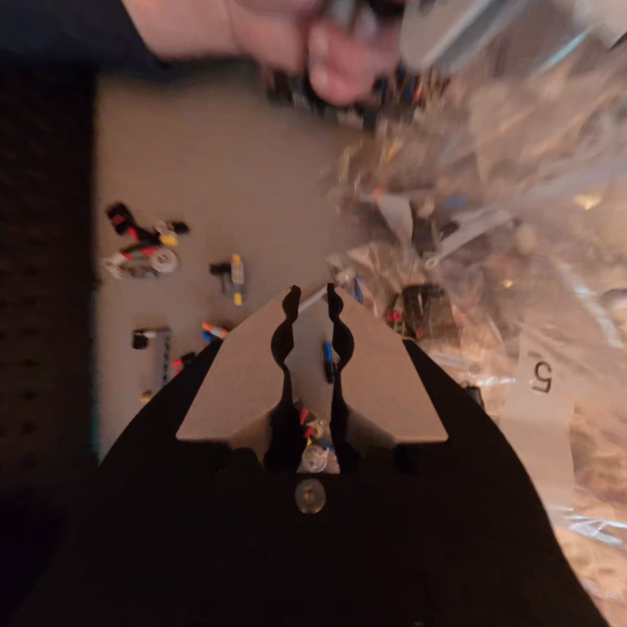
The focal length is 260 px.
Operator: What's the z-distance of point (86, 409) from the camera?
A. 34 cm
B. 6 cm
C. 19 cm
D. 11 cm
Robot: C
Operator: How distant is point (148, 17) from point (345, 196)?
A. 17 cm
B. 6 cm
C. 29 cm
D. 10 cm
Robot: A
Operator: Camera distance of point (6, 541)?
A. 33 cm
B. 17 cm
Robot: B
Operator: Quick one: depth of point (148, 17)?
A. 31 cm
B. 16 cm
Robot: B
